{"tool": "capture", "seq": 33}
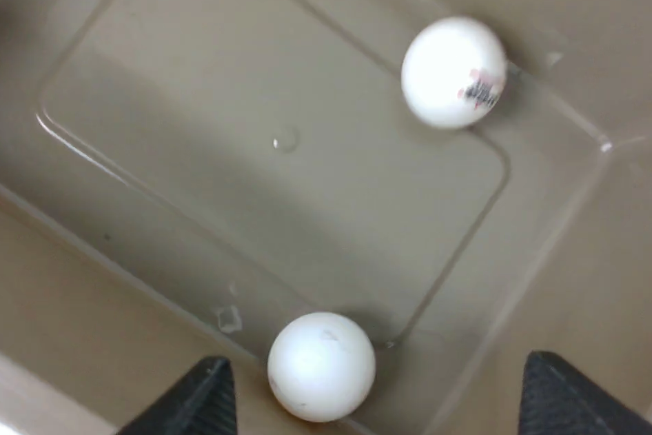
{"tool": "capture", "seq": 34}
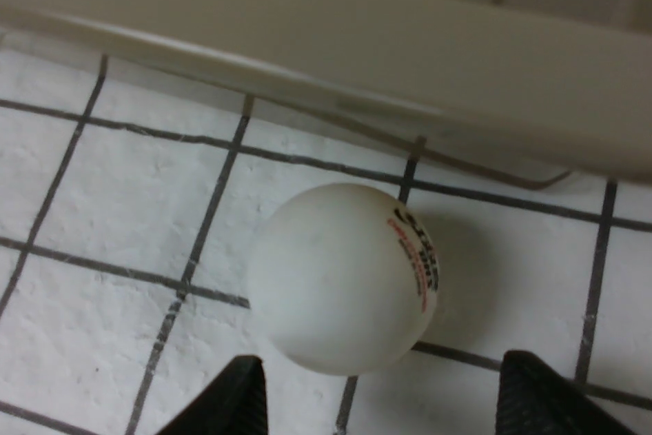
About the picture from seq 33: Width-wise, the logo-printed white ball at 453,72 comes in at 0.04 metres.
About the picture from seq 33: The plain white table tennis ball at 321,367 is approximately 0.04 metres in width.
